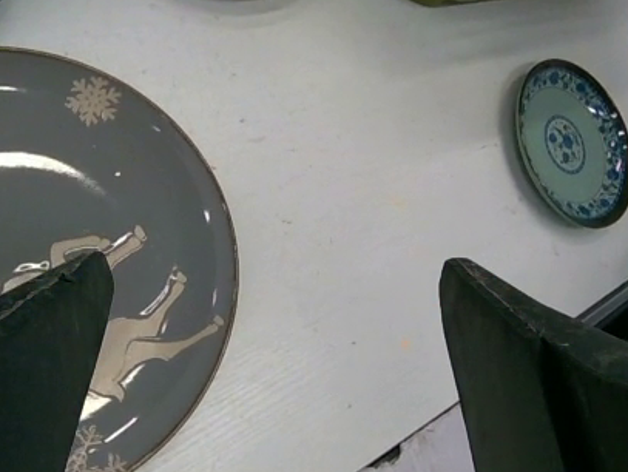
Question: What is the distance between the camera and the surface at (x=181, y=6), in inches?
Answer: 14.2 inches from the camera.

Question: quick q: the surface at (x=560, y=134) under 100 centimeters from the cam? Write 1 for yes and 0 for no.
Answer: 1

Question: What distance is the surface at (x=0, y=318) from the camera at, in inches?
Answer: 3.9 inches or so.

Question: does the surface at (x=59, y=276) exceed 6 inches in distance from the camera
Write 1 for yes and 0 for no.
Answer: 0

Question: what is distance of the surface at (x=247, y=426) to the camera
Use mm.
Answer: It's roughly 340 millimeters from the lens.

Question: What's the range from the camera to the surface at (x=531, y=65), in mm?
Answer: The surface at (x=531, y=65) sits about 532 millimeters away.

